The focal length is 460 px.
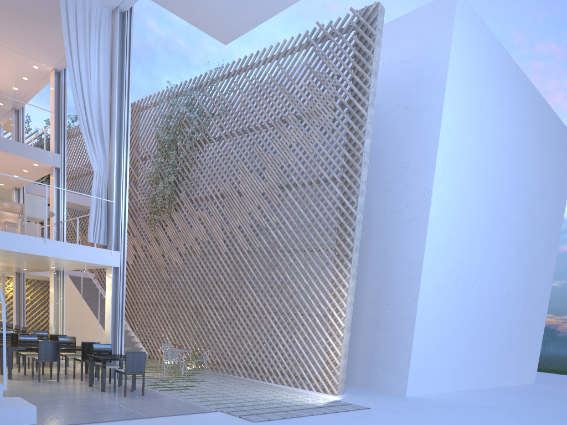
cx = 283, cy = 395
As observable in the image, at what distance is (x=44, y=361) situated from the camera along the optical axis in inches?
177

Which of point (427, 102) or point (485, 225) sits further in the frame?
point (485, 225)

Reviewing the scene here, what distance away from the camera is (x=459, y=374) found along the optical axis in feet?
22.3

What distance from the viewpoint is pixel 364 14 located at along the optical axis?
4.87 meters

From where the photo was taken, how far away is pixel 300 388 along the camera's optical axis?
566 centimetres

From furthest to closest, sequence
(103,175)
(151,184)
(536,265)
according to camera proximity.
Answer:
1. (536,265)
2. (151,184)
3. (103,175)

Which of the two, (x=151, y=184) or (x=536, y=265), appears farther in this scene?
(x=536, y=265)

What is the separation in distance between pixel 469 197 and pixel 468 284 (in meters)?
1.15

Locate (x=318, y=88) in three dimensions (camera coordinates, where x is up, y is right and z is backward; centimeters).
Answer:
(350, 40, -519)

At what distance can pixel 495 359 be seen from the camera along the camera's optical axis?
7.63 meters

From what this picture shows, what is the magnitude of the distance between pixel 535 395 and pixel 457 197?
3.31m

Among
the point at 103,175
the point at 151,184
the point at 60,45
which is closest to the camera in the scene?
the point at 103,175

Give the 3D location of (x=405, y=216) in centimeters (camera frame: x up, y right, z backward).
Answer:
(224, 152, -569)

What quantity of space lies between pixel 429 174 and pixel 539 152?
338 cm

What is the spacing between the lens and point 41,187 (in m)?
7.70

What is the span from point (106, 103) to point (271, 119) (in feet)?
6.47

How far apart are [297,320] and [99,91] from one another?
10.3 feet

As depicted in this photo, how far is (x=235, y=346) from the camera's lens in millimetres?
6325

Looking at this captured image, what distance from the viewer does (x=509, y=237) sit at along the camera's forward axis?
23.5 feet

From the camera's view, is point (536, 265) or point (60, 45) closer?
point (60, 45)

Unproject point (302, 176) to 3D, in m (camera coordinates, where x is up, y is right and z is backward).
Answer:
(2.61, 0.22, -5.42)

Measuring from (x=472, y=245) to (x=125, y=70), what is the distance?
4.75 meters

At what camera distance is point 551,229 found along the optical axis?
840 cm
